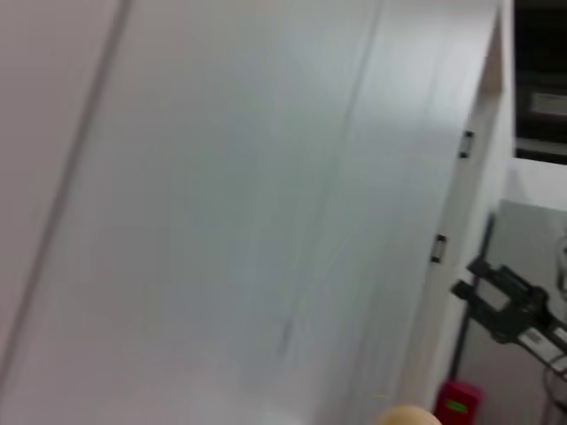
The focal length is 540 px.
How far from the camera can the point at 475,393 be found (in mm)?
3078

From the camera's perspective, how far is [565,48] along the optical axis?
10.280 ft

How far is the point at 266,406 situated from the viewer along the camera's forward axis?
0.656 metres

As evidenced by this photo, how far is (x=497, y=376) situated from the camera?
3.135 metres

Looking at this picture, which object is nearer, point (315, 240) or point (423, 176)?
point (315, 240)

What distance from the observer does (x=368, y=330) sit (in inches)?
40.58

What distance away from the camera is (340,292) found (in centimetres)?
81.7

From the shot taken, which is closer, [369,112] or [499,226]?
[369,112]

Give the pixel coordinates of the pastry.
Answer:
(407,414)

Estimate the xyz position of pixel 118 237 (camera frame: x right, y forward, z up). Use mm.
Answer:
(-105, 357, -15)

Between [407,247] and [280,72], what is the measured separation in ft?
2.416

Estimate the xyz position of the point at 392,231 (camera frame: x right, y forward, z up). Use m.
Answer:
(0.217, 1.016, -0.031)

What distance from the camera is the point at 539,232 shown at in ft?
10.323

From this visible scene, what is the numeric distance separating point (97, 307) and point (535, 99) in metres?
3.527

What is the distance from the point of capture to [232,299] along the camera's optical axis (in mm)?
515

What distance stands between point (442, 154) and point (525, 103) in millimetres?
2479

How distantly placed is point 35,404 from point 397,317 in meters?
0.997

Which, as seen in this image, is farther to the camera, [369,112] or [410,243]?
[410,243]
